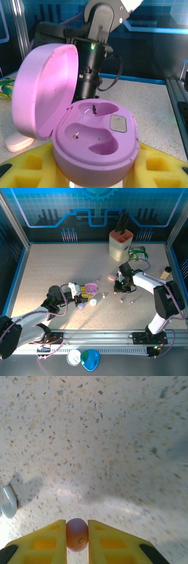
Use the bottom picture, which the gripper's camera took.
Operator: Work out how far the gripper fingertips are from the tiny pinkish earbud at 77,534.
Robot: 6 mm
